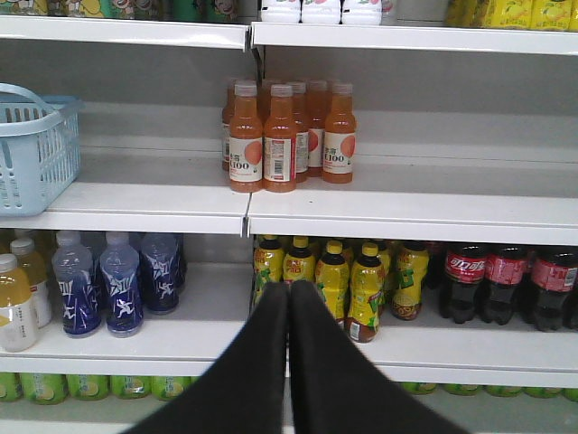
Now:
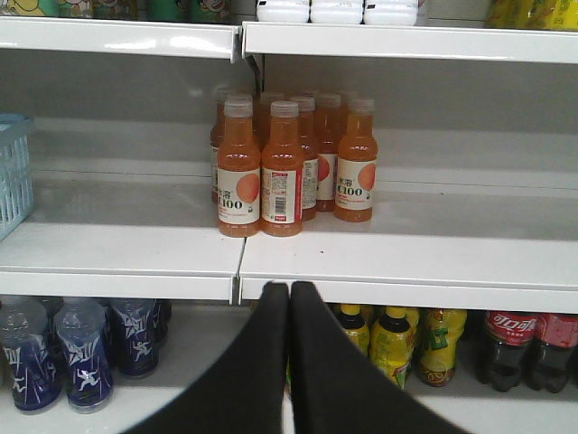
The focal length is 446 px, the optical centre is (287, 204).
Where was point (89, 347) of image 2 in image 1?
[127, 281]
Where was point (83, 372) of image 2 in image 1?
[121, 302]
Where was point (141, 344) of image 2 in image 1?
[165, 285]
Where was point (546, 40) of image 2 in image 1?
[469, 34]
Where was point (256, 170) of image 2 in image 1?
[260, 138]
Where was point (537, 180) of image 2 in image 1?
[491, 153]
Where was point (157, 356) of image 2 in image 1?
[178, 297]
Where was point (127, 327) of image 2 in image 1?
[155, 270]
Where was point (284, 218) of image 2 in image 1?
[281, 177]
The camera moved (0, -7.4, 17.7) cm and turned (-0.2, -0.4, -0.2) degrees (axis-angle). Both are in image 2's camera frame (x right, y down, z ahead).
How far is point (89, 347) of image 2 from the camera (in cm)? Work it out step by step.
Match in image 1: (127, 281)
Lens distortion: small
With the camera's turn undone = (127, 281) rotated by (0.2, 0.4, 0.2) degrees = (130, 279)
Disparity in y = 279 − 347 = -68 px
Pixels from centre = 279 − 204 = 75 px
Depth = (focal length × move down − pixels from centre × move ahead) / disparity = (446 × (-7.4) − 75 × 17.7) / (-68) = (-3300.4 − 1327.5) / (-68) = -4627.9 / (-68) = 68.1 cm
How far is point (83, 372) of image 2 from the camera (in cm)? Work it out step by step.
Match in image 1: (121, 302)
Lens distortion: small
With the camera's turn undone = (121, 302) rotated by (0.2, 0.4, 0.2) degrees = (124, 300)
Disparity in y = 300 − 372 = -72 px
Pixels from centre = 300 − 204 = 96 px
Depth = (focal length × move down − pixels from centre × move ahead) / disparity = (446 × (-7.4) − 96 × 17.7) / (-72) = (-3300.4 − 1699.2) / (-72) = -4999.6 / (-72) = 69.4 cm
